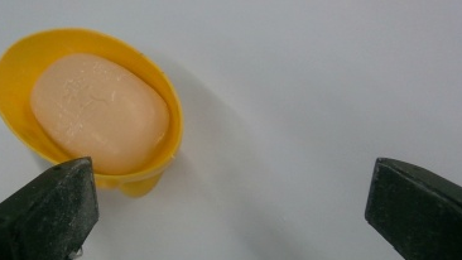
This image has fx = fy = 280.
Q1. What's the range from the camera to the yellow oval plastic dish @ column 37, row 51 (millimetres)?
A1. 167 millimetres

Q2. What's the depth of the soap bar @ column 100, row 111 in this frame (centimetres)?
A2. 14.4 centimetres

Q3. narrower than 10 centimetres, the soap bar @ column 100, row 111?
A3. yes

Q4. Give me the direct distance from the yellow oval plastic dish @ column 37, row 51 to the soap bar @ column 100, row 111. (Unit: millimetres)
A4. 68 millimetres

